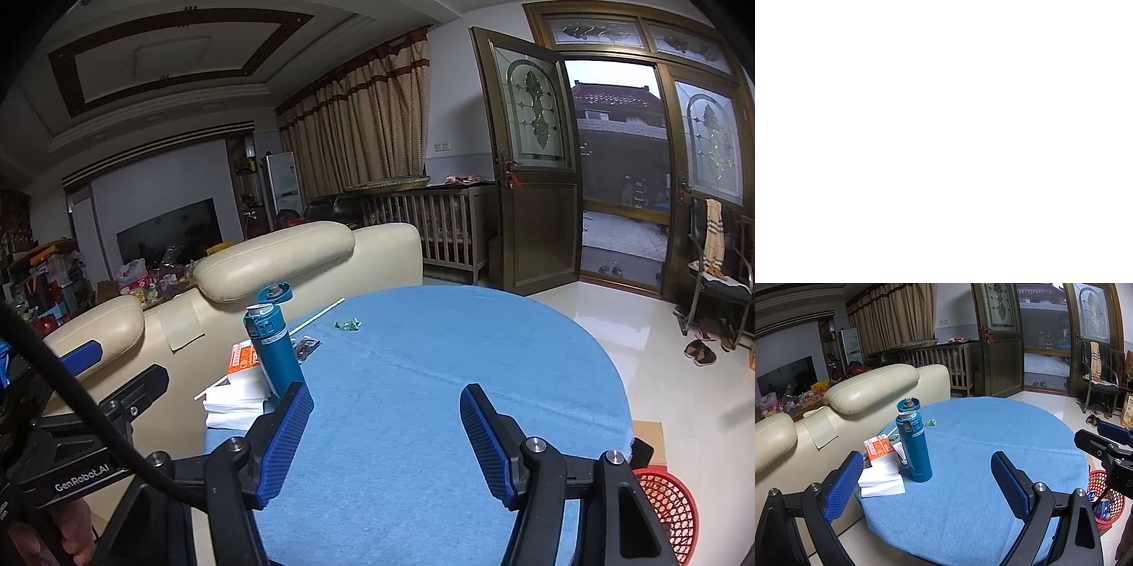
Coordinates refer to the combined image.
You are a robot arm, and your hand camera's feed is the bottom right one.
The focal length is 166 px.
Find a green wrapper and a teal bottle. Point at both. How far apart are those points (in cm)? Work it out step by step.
Green wrapper: at (930, 422), depth ~ 79.6 cm
Teal bottle: at (913, 445), depth ~ 40.1 cm
Difference across the image ~ 5.7 cm
Depth difference = 79.6 - 40.1 = 39.5 cm
Distance = sqrt(difference across the image**2 + depth difference**2) = sqrt(5.7**2 + 39.5**2) = 39.9 cm
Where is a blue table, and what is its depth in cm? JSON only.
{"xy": [979, 464], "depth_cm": 49.7}
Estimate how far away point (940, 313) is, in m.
2.726
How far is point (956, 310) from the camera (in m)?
2.570
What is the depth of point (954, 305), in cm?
253.2
